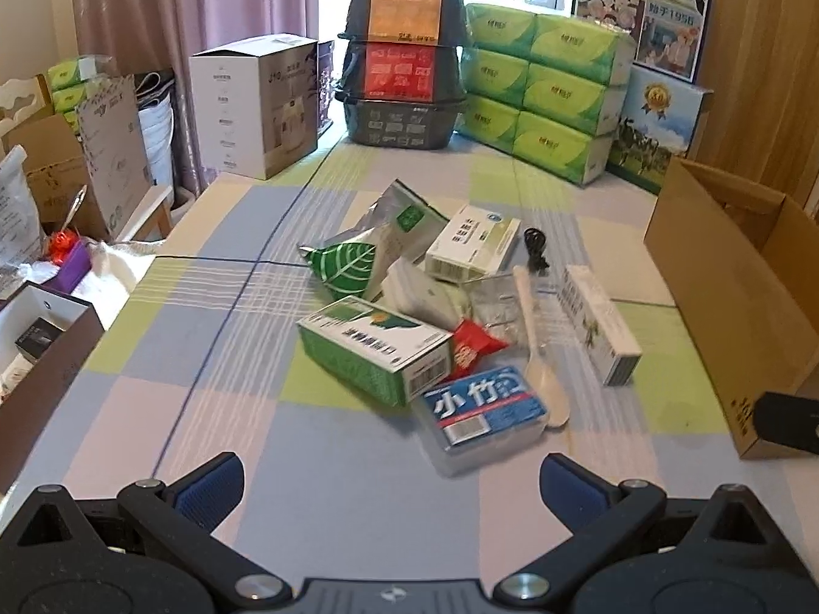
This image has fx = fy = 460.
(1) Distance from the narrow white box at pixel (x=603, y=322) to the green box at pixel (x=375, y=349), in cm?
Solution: ~20.2 cm
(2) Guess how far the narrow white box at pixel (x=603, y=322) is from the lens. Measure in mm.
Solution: ~360 mm
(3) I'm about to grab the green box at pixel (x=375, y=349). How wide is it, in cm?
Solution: ~6.6 cm
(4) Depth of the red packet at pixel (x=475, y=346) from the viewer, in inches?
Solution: ~13.3 in
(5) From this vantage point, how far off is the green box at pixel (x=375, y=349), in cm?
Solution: ~30.3 cm
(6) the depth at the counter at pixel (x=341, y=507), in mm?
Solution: ~277 mm
